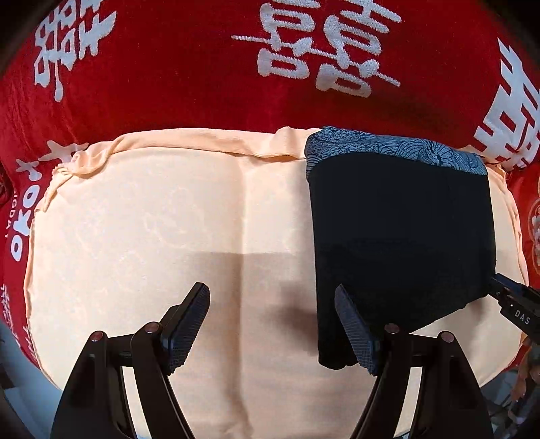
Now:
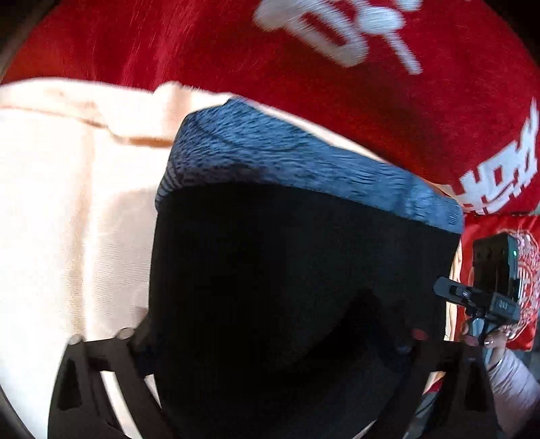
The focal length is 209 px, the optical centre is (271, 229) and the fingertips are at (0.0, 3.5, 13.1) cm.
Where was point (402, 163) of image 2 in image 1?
[422, 136]
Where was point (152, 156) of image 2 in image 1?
[282, 166]
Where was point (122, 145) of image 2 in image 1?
[259, 164]
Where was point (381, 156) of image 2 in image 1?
[405, 136]
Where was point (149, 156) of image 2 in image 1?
[280, 167]
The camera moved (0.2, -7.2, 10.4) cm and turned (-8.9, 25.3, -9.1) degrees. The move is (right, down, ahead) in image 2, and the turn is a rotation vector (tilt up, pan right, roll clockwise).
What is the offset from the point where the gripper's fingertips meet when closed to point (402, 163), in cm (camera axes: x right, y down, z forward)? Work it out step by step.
Match in image 1: (422, 136)
Lens distortion: too large to triangulate
Depth by eye ≈ 19.0 cm
Right of the camera ≈ 14.4 cm
Down from the camera ≈ -7.3 cm
From the fingertips = (right, down, depth) - fingertips = (14.4, -7.3, 19.0) - (0.0, 3.5, 13.1) = (14.4, -10.8, 5.9) cm
Between the fingers? no
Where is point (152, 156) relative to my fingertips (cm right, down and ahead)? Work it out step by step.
Match in image 1: (282, 166)
Lens distortion: too large to triangulate
Depth by eye ≈ 11.9 cm
Right of the camera ≈ -8.2 cm
Down from the camera ≈ -5.0 cm
From the fingertips = (right, down, depth) - fingertips = (-8.2, -5.0, 11.9) - (0.0, 3.5, 13.1) = (-8.2, -8.5, -1.2) cm
Between the fingers? no
